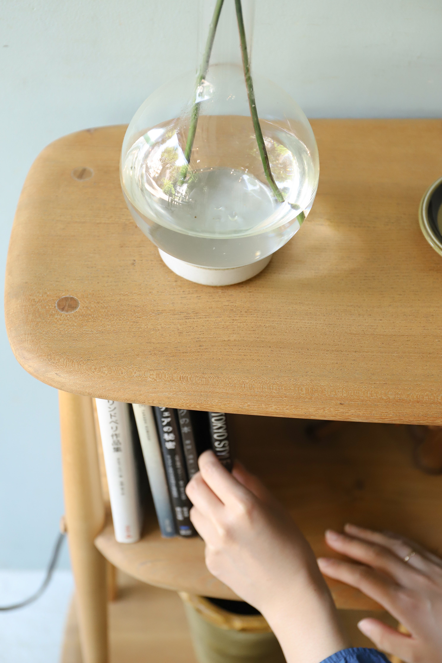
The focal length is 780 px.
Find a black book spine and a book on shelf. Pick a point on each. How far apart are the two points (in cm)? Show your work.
Black book spine: pixel (175, 468), depth ≈ 86.0 cm
Book on shelf: pixel (120, 469), depth ≈ 84.3 cm
Gap in the image plane ≈ 5.8 cm
Depth gap = 86.0 - 84.3 = 1.7 cm
Total distance = √(gap in the image plane² + depth gap²) = √(5.8² + 1.7²) = 6.0 cm
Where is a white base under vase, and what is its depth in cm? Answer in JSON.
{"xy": [214, 272], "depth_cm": 71.1}
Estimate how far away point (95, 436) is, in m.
0.834
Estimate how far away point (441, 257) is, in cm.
74.9
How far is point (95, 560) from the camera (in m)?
0.939
